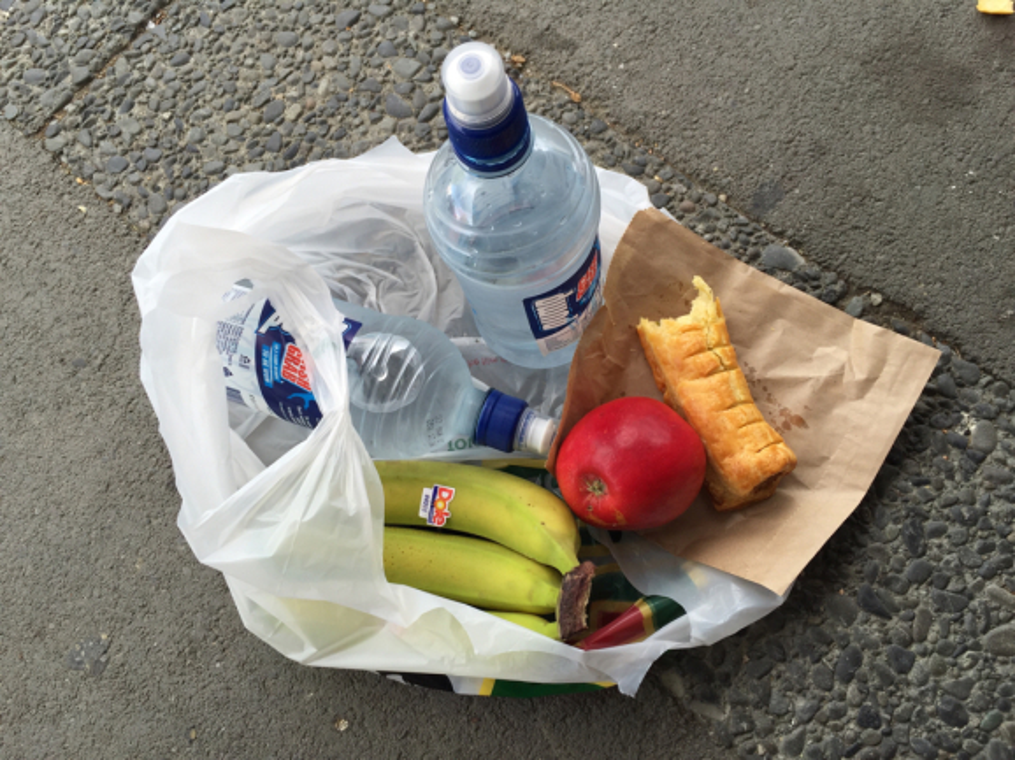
- What's the distance from my viewpoint to the brown paper bag @ 784,376? Reply in plain English.
- It's roughly 78.6 cm from the lens.
- What distance is the yellow banana @ 482,508 from the camera at? Reply in plain English.
- About 76.3 cm.
- What gripper opening do I need for the large water bottle @ 381,383? Reply in plain English.
- That'd be about 8.8 cm.
- What does the brown paper bag @ 784,376 measure across? Reply in plain English.
- About 19.3 cm.
